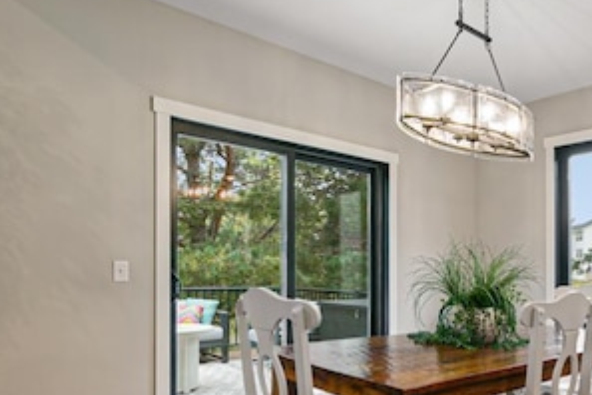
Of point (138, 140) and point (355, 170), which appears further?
point (355, 170)

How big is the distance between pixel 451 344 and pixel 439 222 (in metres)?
2.54

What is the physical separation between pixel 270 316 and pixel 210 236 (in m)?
1.98

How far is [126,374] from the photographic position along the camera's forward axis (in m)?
3.19

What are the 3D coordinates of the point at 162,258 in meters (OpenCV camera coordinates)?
(-0.77, 0.40, 3.36)

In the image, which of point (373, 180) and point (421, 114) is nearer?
point (421, 114)

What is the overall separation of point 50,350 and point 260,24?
233 cm

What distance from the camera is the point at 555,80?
13.6 ft

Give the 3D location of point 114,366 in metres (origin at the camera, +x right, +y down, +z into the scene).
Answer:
(-1.00, 0.99, 3.16)

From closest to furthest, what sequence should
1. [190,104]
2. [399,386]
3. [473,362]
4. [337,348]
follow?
[399,386], [473,362], [337,348], [190,104]

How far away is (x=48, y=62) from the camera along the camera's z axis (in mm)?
3209

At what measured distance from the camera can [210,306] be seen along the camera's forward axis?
3848 mm

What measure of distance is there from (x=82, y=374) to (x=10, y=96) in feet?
4.88

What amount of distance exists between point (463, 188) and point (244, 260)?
93.6 inches

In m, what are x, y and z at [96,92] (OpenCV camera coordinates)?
(-1.05, -0.55, 3.32)

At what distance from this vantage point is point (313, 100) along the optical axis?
412 centimetres

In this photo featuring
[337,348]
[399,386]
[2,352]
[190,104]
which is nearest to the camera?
[399,386]

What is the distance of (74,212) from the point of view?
10.4 ft

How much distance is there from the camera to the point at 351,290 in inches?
169

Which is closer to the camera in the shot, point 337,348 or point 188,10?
point 337,348

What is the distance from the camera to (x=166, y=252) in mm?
3375

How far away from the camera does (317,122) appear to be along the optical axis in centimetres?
411

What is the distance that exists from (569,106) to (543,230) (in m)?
1.11
